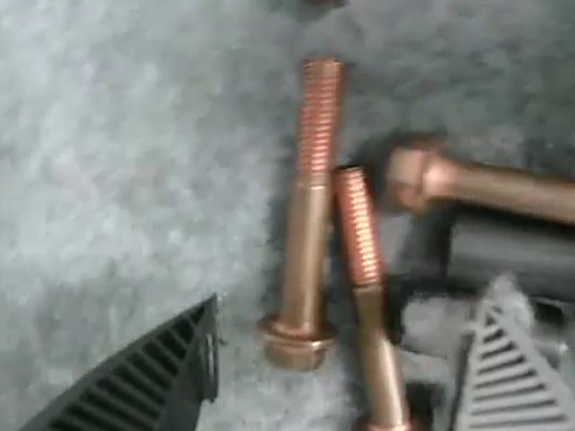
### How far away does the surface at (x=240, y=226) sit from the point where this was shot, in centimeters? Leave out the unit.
15.8

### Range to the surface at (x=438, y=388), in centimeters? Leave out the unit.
16.1

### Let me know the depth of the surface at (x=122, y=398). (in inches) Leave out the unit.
3.9

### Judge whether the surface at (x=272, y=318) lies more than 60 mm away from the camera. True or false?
True.

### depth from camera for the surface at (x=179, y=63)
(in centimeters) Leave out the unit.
15.1

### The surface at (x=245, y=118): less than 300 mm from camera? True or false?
True.

